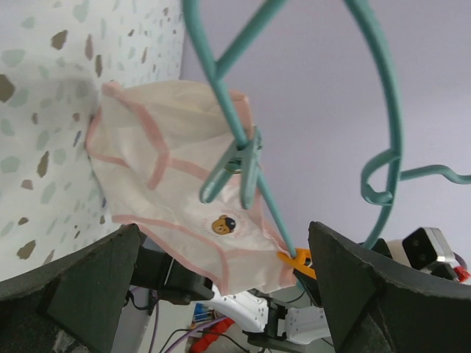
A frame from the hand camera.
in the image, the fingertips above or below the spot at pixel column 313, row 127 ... below
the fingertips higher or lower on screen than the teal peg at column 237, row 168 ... lower
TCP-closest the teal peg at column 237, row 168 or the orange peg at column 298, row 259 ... the teal peg
